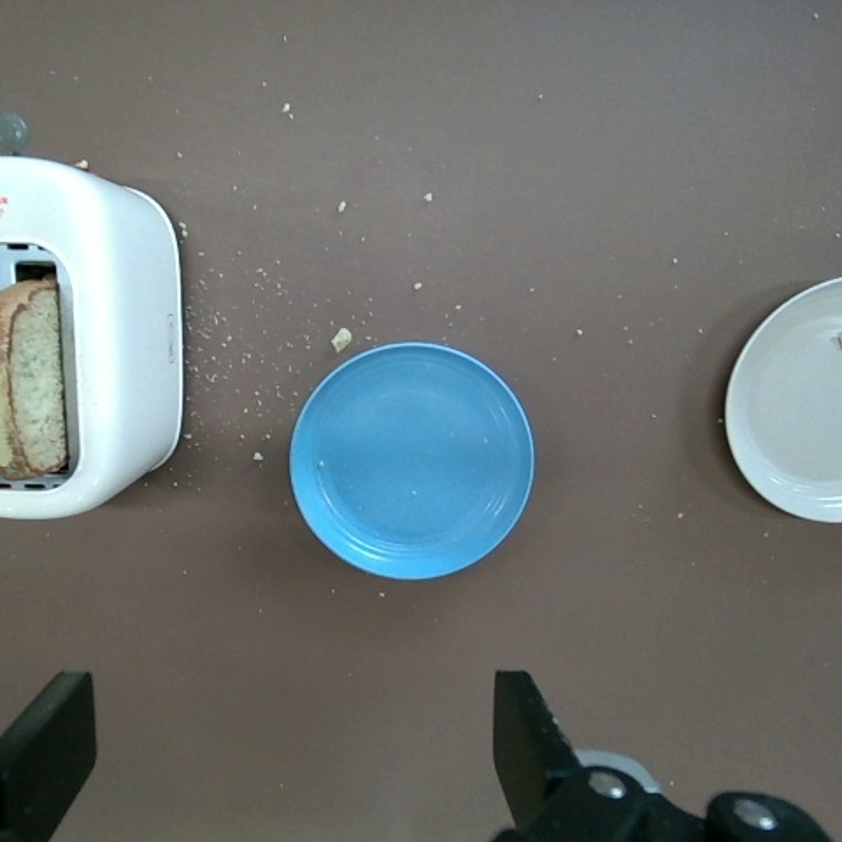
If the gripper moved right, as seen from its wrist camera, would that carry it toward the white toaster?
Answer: No
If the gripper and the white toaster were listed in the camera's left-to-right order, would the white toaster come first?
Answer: Yes
